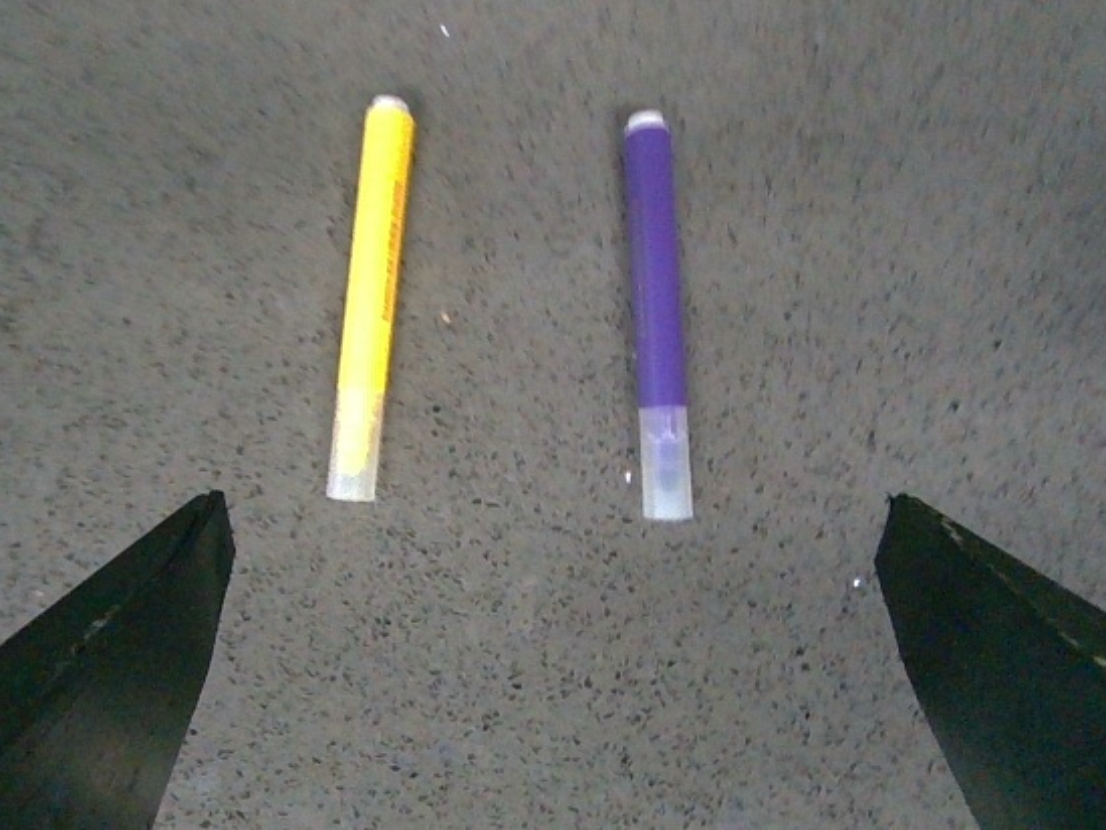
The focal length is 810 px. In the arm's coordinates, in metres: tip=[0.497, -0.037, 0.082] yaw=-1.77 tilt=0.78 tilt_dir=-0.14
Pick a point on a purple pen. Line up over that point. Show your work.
Purple pen: pixel (647, 146)
Spot straight below the gripper: (519, 553)
Offset right in the picture ≈ 0.040 m
Offset up in the picture ≈ 0.125 m
Picture right, in the arm's axes = (cos(yaw), sin(yaw)) = (cos(-1.77), sin(-1.77)) = (-0.198, -0.980)
Picture up, in the arm's axes = (-sin(yaw), cos(yaw)) = (0.980, -0.198)
Move = offset right × picture right + offset up × picture up = 0.040 × (-0.198, -0.980) + 0.125 × (0.980, -0.198) = (0.115, -0.064) m
Goal = tip + move = (0.497, -0.037) + (0.115, -0.064) = (0.612, -0.101) m
Distance to move = √(0.115² + (-0.064)²) = 0.132 m
Lined up before moving (within 0.02 m)? 0.132 ≥ 0.02, so no
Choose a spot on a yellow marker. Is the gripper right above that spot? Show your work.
Yellow marker: pixel (387, 123)
Spot straight below the gripper: (519, 553)
Offset right in the picture ≈ -0.043 m
Offset up in the picture ≈ 0.130 m
Picture right, in the arm's axes = (cos(yaw), sin(yaw)) = (cos(-1.77), sin(-1.77)) = (-0.198, -0.980)
Picture up, in the arm's axes = (-sin(yaw), cos(yaw)) = (0.980, -0.198)
Move = offset right × picture right + offset up × picture up = -0.043 × (-0.198, -0.980) + 0.130 × (0.980, -0.198) = (0.136, 0.016) m
Goal = tip + move = (0.497, -0.037) + (0.136, 0.016) = (0.633, -0.021) m
Distance to move = √(0.136² + 0.016²) = 0.137 m
Lined up (within 0.02 m)? 0.137 ≥ 0.02, so no
